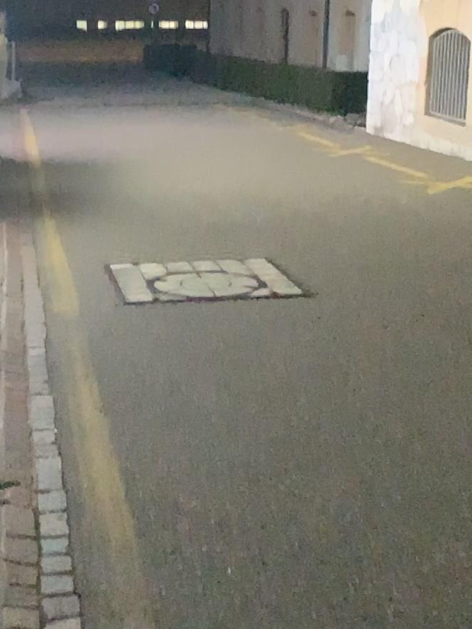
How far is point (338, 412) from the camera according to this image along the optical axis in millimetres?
4535

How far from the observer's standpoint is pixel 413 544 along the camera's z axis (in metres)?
3.45

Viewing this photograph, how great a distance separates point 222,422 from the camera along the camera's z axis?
4.42 meters

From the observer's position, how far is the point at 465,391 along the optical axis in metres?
4.75

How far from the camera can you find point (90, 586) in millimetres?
3200

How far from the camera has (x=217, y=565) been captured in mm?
3329

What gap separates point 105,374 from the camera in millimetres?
4916

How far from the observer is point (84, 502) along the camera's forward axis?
3.72 m
